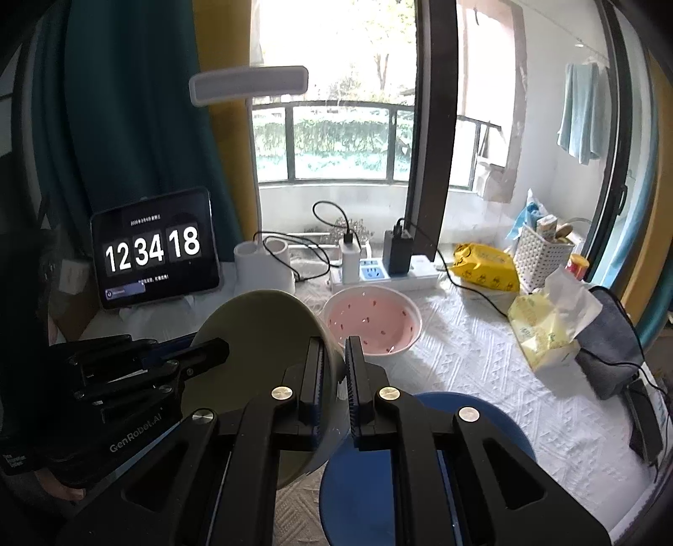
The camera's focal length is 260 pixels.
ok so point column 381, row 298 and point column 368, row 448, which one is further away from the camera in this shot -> point column 381, row 298
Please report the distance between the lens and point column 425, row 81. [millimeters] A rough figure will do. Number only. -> 385
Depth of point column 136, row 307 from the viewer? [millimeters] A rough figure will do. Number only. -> 362
